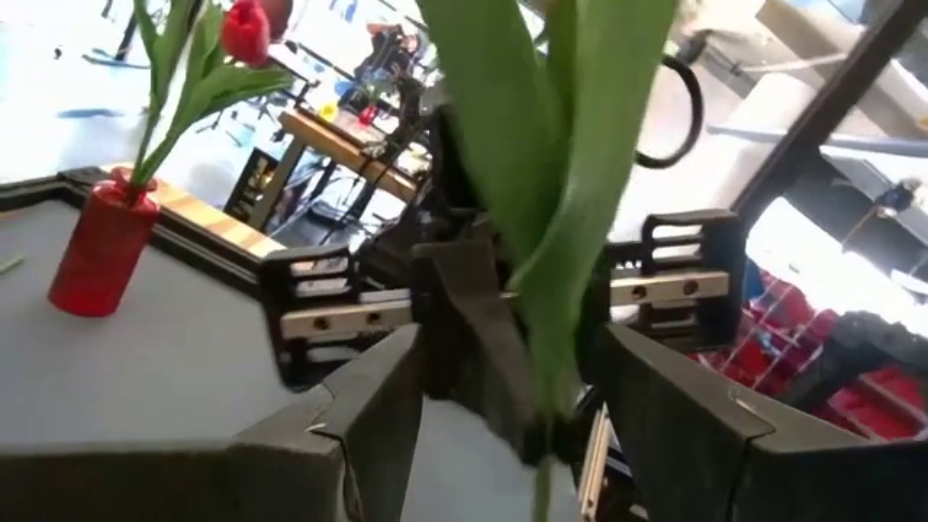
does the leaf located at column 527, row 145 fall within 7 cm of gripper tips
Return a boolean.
True
